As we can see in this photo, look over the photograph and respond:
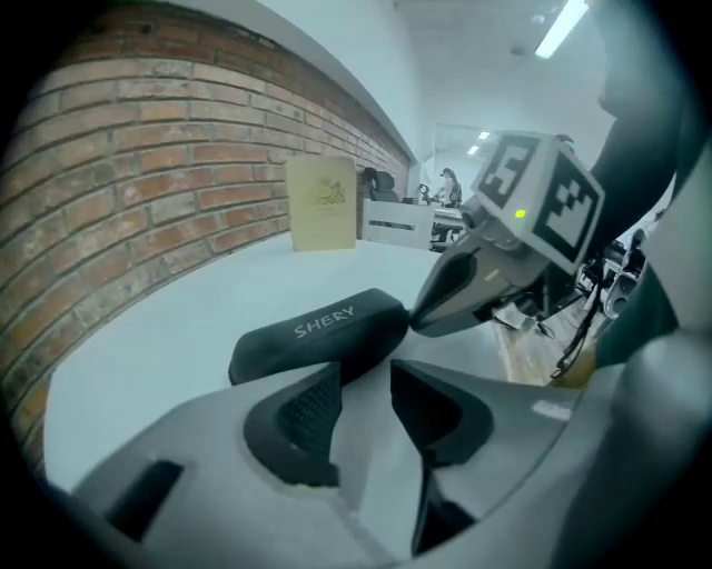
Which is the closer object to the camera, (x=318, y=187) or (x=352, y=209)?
(x=318, y=187)

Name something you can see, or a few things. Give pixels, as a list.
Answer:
- case (316, 332)

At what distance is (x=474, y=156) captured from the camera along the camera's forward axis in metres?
3.063

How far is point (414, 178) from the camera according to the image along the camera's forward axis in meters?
2.363

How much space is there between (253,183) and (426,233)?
2.425ft

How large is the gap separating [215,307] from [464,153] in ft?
16.732

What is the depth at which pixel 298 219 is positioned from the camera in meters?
0.370

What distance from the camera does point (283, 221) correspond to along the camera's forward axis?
55.7 cm

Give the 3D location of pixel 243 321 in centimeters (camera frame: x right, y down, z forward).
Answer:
(-15.8, 5.3, 19.6)

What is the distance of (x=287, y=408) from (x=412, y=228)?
0.877 metres

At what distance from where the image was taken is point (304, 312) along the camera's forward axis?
220mm

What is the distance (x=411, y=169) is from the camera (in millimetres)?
2316

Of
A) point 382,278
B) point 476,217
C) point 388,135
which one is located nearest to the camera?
point 476,217

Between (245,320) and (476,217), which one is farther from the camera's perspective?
(245,320)

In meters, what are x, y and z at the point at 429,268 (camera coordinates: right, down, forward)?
(0.149, -0.030, 0.348)

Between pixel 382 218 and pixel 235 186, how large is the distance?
2.138ft

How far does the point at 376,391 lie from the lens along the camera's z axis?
130mm

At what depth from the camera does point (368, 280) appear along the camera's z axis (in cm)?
29.7
